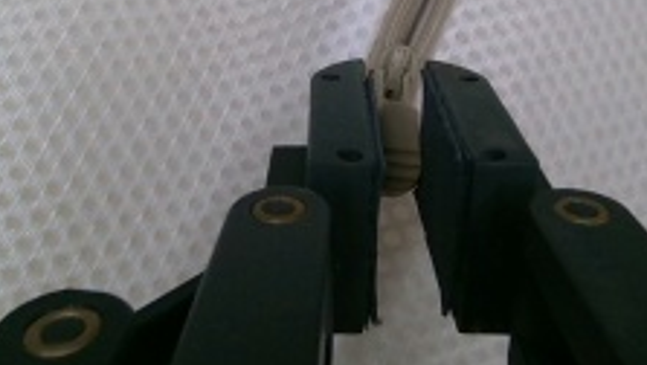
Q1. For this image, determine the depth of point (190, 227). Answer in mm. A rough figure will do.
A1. 127 millimetres

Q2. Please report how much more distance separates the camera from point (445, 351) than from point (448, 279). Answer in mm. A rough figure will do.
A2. 41 millimetres

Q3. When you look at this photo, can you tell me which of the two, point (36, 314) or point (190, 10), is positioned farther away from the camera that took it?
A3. point (190, 10)

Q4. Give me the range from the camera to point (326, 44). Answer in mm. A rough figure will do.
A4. 133 millimetres

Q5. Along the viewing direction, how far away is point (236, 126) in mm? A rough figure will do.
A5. 130 millimetres

